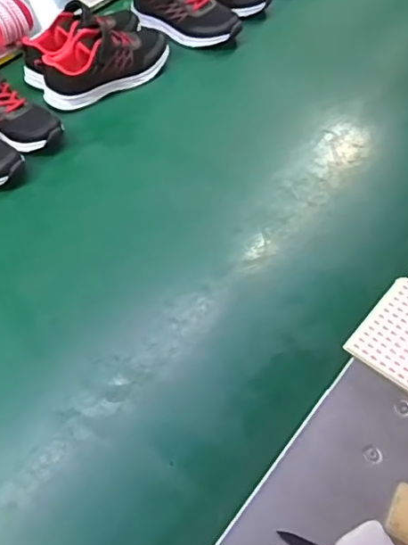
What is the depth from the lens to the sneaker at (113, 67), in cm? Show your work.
Edge pixels: (43, 90), (167, 41)
True size across the line of sight ≈ 22.3 cm
Size in pixels = sqrt((167 - 43)^2 + (90 - 41)^2) = 133 px
Focal length ≈ 510 px
Depth = focal length * true size / size in pixels = 510 * 22.3 / 133 = 85.5 cm
